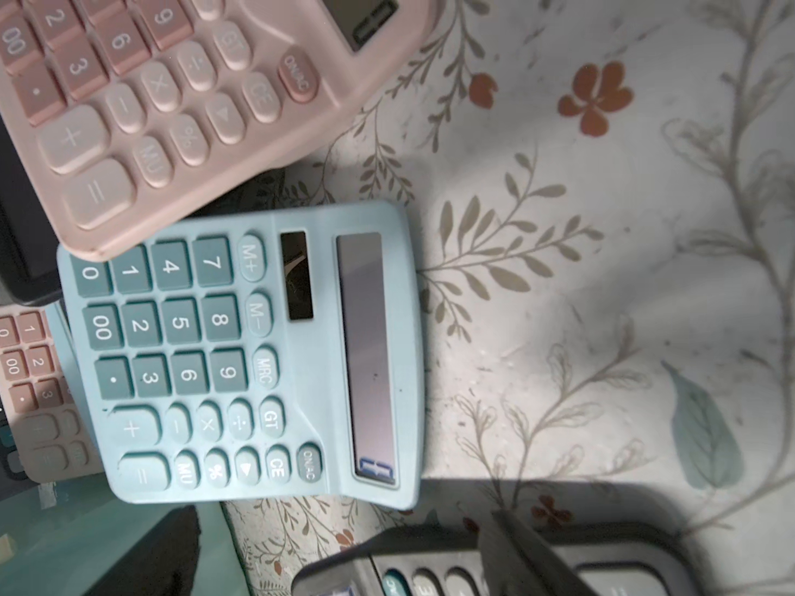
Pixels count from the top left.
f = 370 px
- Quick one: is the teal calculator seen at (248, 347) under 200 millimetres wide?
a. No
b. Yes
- b. Yes
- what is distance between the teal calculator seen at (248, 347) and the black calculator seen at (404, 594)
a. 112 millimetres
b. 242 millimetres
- a. 112 millimetres
